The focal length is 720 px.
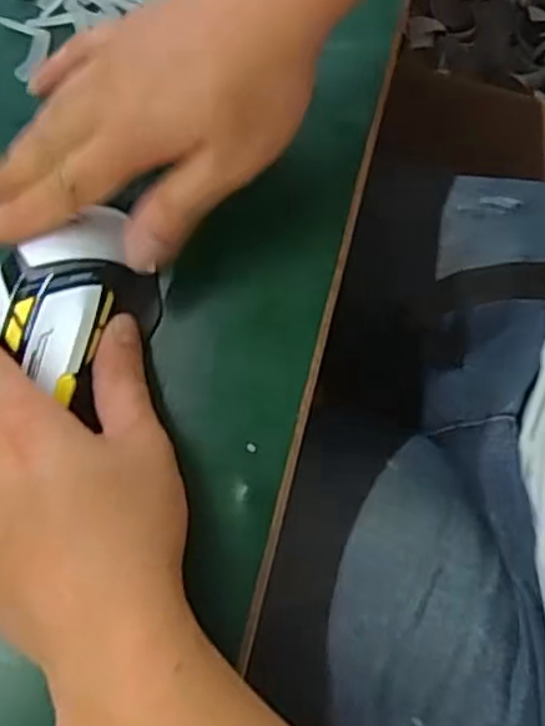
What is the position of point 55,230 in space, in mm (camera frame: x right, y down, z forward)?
(-100, -62, 337)

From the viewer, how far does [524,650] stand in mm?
381

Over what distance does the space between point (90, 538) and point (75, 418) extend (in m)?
0.05

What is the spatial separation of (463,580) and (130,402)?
20.1cm

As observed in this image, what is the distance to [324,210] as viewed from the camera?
1.281ft

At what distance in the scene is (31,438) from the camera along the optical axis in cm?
29.4

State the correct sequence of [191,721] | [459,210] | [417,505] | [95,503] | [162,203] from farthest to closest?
[459,210], [417,505], [162,203], [95,503], [191,721]

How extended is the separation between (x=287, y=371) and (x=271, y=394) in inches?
0.55

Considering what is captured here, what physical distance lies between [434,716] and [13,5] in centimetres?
45.2

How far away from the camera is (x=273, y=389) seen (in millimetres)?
351

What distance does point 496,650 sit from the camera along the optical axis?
0.38m

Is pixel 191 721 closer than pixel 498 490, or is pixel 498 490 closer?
pixel 191 721

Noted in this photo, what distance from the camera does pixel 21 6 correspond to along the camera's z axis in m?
0.41

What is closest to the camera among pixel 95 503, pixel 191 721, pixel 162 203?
pixel 191 721

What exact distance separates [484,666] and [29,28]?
0.43 meters

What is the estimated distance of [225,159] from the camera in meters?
0.31

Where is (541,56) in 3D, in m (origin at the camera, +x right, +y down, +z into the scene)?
(0.350, -0.397, 0.874)

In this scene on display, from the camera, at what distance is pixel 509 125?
697 millimetres

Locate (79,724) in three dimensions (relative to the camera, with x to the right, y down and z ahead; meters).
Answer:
(-0.065, 0.122, 0.271)

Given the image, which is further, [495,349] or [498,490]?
[495,349]

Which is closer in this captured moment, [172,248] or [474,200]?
[172,248]

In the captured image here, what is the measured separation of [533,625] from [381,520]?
0.09m

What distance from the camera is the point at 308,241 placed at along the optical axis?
1.297ft
